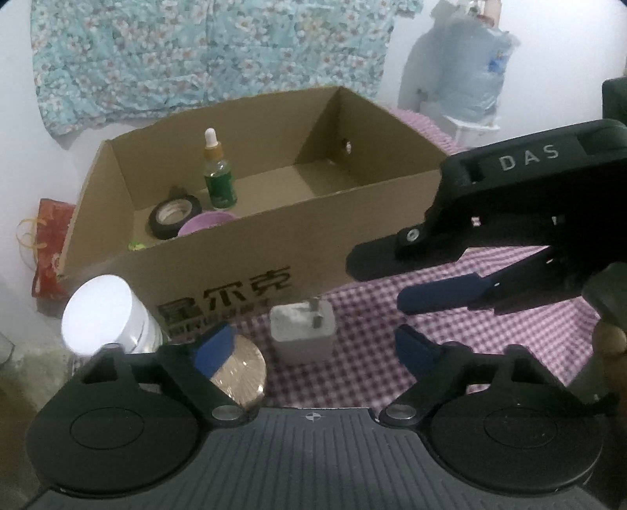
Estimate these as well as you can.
Vertical direction in the photo, the white charger to the dropper bottle: up.
In this picture, the white charger is positioned, with respect to the black tape roll, to the right.
the depth move for the white-capped jar to reach the cardboard box at (243, 267), relative to the camera, is farther
the white-capped jar is the destination; in depth from the camera, the white charger goes closer
Pushing the black tape roll to the cardboard box at (243, 267) moves it, in depth from the camera, closer
The dropper bottle is the target; the vertical direction the white-capped jar needs to travel in the image is up.
from the camera's view, the white-capped jar is, relative to the cardboard box at (243, 267), on the left.
